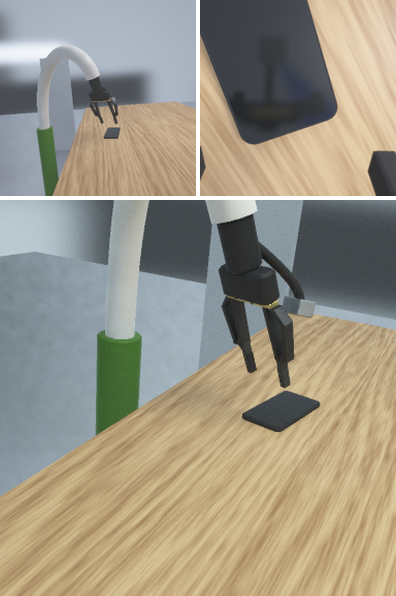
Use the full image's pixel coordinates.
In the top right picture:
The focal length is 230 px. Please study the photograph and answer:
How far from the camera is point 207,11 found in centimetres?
13.9

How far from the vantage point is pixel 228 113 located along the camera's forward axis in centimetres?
16.0

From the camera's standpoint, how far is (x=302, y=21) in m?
0.15

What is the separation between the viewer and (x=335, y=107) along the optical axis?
0.521ft

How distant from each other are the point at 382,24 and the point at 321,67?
0.171 ft

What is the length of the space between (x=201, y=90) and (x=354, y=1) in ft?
0.39

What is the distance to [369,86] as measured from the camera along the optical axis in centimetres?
16.7

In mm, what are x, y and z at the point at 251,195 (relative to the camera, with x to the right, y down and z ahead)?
(-34, 73, 174)

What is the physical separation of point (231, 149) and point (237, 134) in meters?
0.01

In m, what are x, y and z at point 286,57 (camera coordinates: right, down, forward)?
(-0.008, -0.026, 0.149)

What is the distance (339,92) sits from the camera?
0.543 feet

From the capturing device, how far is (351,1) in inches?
6.08

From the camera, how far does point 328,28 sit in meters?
0.16

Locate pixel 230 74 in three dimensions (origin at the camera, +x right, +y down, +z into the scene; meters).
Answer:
(-0.043, -0.015, 0.147)

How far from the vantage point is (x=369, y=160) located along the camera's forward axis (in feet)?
0.58
